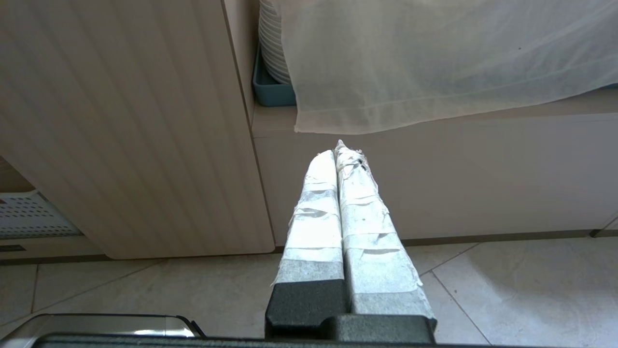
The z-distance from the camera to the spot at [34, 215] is 67.3 centimeters.
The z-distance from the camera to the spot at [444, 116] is 49.2 centimeters.
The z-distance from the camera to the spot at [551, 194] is 65.3 centimeters.
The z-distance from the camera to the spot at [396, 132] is 50.7 centimeters.
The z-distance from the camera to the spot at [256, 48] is 55.1 centimeters.
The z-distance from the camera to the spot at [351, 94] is 47.6 centimeters.
